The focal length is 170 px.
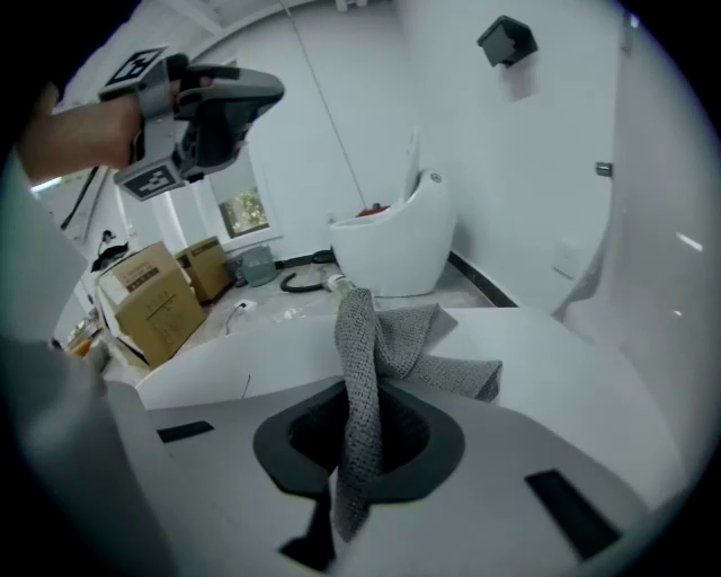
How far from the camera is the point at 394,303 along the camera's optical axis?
3.079 feet

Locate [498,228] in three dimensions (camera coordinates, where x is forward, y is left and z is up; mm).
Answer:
(676, -639, 295)

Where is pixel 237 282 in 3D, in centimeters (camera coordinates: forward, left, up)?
(161.5, 140.4, 7.9)

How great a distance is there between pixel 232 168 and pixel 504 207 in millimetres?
2658

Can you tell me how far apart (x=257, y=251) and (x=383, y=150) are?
152.2cm

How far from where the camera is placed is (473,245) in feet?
3.07

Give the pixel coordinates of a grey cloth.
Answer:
(389, 339)

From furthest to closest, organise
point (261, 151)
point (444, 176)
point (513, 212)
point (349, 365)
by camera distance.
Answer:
point (261, 151), point (444, 176), point (513, 212), point (349, 365)

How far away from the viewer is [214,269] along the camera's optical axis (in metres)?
1.41

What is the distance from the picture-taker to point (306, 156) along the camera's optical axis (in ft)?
4.31

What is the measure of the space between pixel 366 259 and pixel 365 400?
81.7cm

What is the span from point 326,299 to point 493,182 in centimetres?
115.1

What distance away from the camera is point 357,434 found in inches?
2.83

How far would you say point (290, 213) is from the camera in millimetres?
1578

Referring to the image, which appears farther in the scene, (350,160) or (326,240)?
(326,240)

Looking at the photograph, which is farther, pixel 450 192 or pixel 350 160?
pixel 350 160

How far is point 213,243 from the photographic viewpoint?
55.25 inches

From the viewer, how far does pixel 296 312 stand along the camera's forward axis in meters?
1.03
